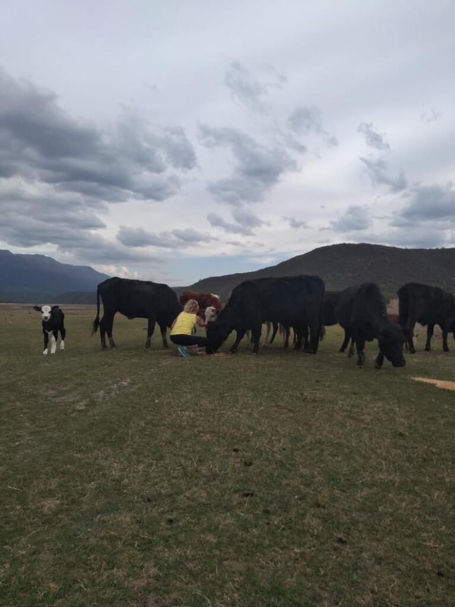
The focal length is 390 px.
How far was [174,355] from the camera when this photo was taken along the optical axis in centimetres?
1239

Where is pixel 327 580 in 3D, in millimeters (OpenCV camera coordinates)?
(781, 2152, 3031)

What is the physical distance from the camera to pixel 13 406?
22.0ft

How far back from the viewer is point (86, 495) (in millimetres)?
4059

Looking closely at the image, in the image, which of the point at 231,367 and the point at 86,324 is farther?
the point at 86,324

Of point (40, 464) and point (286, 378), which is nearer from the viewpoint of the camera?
point (40, 464)

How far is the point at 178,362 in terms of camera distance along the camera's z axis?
1080 centimetres

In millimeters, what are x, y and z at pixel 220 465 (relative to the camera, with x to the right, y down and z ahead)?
(-79, 1966, 4727)

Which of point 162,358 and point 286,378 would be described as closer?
point 286,378

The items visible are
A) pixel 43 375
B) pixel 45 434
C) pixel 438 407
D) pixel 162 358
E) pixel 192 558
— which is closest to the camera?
pixel 192 558

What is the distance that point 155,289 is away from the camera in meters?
14.3

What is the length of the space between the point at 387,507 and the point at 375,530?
429 millimetres

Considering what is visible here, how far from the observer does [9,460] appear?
471 centimetres

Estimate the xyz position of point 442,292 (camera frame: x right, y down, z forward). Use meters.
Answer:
(8.17, -0.41, 14.80)

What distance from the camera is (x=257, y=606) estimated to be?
9.08ft

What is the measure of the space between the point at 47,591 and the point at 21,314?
4554cm

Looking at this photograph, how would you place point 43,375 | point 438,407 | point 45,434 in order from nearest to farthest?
point 45,434, point 438,407, point 43,375

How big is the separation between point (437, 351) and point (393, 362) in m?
5.64

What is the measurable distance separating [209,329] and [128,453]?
7.93m

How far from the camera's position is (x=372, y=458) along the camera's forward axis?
501 centimetres

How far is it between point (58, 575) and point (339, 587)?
84.5 inches

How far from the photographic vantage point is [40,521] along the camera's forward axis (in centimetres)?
362

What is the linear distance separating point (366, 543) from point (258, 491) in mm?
1178
